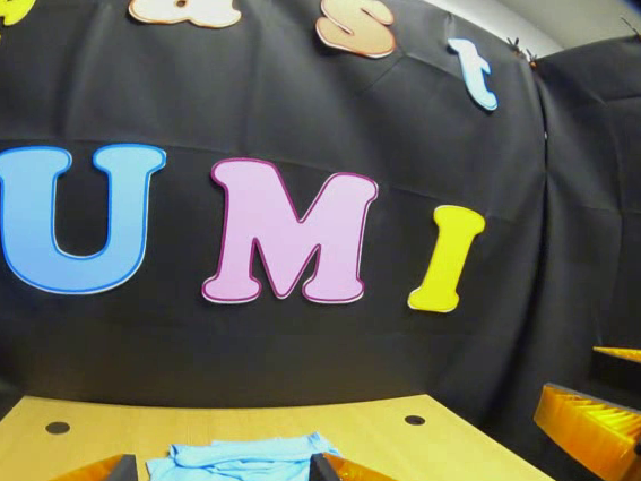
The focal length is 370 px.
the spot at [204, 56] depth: 25.0 inches
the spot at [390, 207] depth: 31.8 inches
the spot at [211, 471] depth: 19.6 inches
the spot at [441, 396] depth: 37.5 inches
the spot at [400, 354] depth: 34.4 inches
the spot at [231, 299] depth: 27.2 inches
